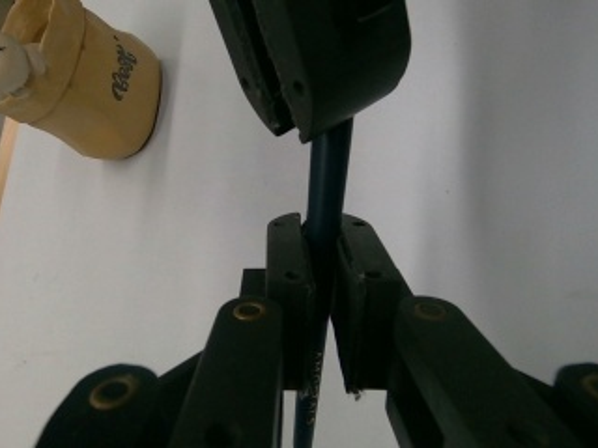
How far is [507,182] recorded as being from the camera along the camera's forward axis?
148 millimetres

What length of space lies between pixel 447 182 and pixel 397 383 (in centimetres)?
10.4

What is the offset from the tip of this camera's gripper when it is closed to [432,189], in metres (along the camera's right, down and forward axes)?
(0.049, -0.021, 0.047)

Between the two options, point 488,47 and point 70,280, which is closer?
point 488,47

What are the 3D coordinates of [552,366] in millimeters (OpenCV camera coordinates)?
(79, 45, 131)

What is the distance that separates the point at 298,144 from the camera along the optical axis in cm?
19.8

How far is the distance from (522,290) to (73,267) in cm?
27.3

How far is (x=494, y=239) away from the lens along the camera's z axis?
146 millimetres

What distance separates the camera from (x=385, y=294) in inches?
2.95

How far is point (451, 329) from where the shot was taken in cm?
6.6

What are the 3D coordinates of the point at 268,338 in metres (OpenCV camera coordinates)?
(-0.005, 0.018, 0.063)

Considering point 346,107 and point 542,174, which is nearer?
point 346,107

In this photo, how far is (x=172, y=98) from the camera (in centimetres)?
25.6

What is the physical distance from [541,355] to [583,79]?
0.093 m

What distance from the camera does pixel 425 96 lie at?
6.69 inches

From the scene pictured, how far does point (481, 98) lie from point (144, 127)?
0.192 m

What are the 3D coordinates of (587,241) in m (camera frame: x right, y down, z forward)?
(0.090, 0.006, 0.133)

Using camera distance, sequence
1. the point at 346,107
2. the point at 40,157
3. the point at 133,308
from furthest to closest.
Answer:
the point at 40,157 > the point at 133,308 > the point at 346,107

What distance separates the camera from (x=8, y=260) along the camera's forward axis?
0.331 meters

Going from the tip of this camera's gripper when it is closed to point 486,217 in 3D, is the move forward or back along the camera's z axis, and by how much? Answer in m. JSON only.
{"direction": "forward", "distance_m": 0.035}

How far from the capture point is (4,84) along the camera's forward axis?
18.5 cm

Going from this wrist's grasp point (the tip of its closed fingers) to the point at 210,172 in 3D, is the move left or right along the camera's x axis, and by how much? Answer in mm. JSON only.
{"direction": "left", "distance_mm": 53}

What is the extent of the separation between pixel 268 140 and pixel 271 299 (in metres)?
0.147

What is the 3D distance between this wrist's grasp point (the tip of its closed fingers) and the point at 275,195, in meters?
0.089

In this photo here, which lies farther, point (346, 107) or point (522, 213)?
point (522, 213)

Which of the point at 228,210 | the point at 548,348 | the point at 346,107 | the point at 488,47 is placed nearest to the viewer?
the point at 346,107

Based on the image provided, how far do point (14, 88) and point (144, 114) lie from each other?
7.3 centimetres
